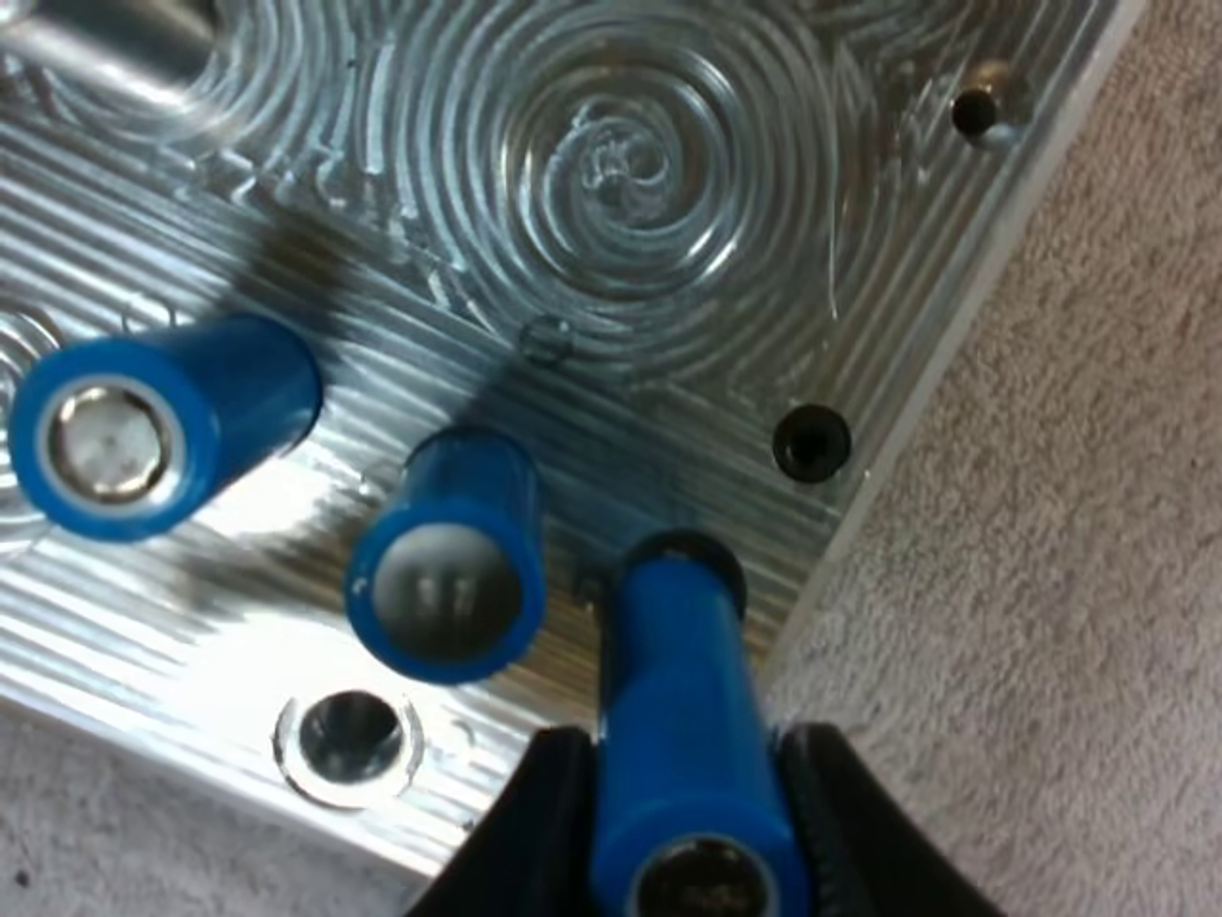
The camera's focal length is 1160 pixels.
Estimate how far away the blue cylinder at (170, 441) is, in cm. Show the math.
True size ≈ 1.7 cm
Edge pixels: (152, 333), (183, 520)
Size in pixels = √((183 − 152)² + (520 − 333)²) = 190 px
Distance from the camera = focal length × true size / size in pixels = 1160 × 1.7 / 190 = 10.4 cm
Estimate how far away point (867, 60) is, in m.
0.15
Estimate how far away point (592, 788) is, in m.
0.10
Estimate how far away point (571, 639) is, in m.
0.16
